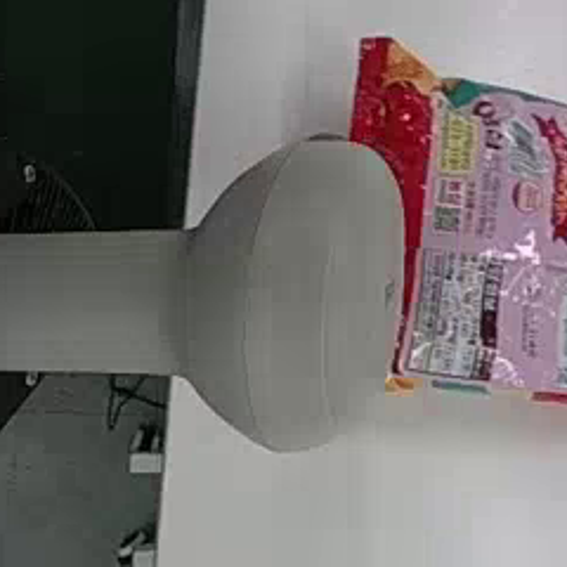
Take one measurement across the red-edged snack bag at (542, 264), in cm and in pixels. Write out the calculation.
Actual size ~ 13.7 cm
Edge pixels: (527, 390), (562, 104)
Size in pixels = sqrt((562 - 527)**2 + (390 - 104)**2) = 288 px
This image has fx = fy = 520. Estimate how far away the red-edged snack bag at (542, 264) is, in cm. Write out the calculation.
Depth = focal length * actual size / size in pixels = 520 * 13.7 / 288 = 24.7 cm
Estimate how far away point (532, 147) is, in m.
0.234
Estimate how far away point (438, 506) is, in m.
0.269
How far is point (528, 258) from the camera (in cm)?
23.1
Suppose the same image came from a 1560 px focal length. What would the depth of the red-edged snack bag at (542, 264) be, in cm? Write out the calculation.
Depth = focal length * actual size / size in pixels = 1560 * 13.7 / 288 = 74.2 cm
